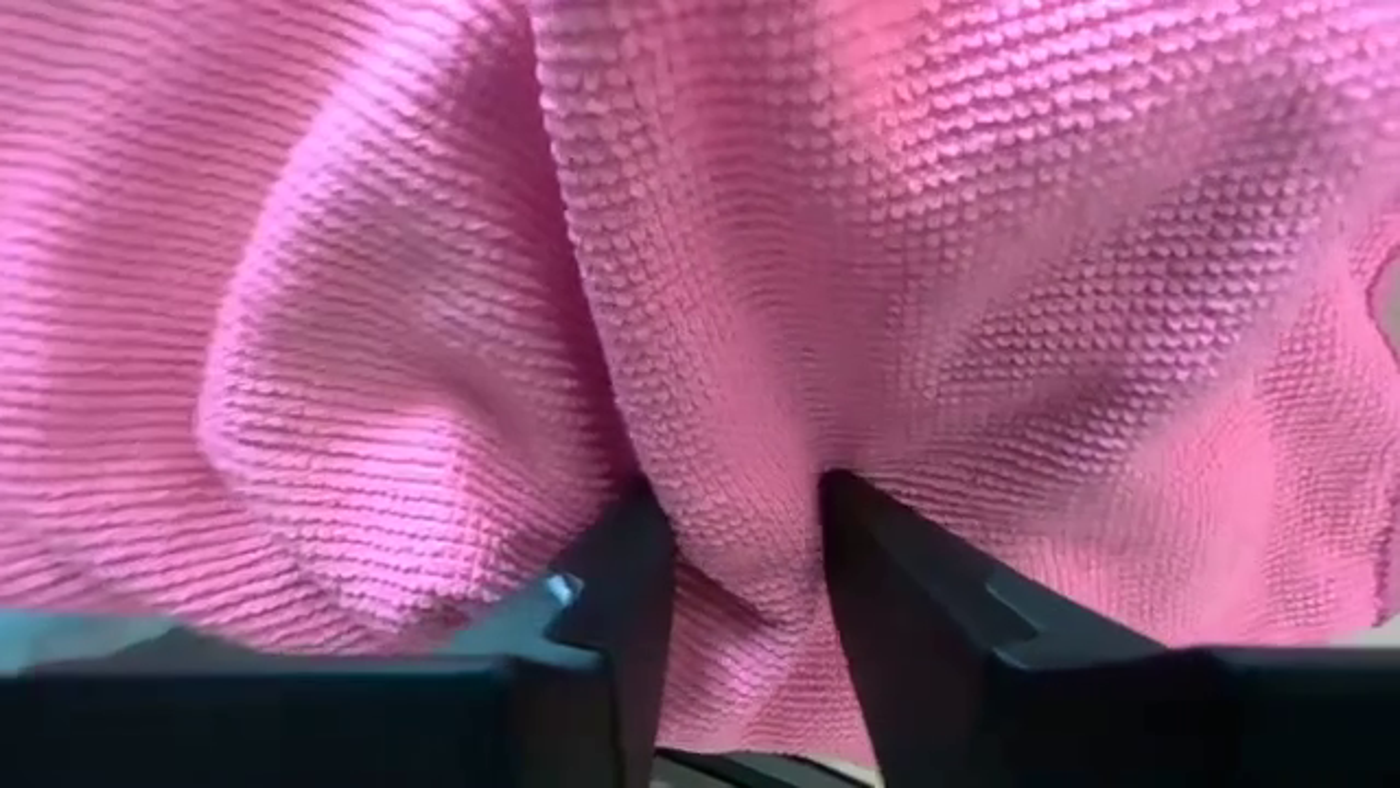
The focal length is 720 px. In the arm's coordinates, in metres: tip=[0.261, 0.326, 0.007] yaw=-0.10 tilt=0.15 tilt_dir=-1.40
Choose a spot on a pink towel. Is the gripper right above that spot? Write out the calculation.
Pink towel: at (460, 255)
Spot straight below the gripper: (767, 512)
Gap right in the image ≈ -0.038 m
Gap up in the image ≈ 0.043 m
Image right, in the arm's axes = (cos(yaw), sin(yaw)) = (cos(-0.10), sin(-0.10)) = (0.995, -0.100)
Image up, in the arm's axes = (-sin(yaw), cos(yaw)) = (0.100, 0.995)
Move = gap right * image right + gap up * image up = -0.038 * (0.995, -0.100) + 0.043 * (0.100, 0.995) = (-0.034, 0.047) m
Target = tip + move = (0.261, 0.326) + (-0.034, 0.047) = (0.227, 0.373) m
Distance to move = sqrt((-0.034)^2 + 0.047^2) = 0.058 m
Lined up (within 0.02 m)? 0.058 >= 0.02, so no
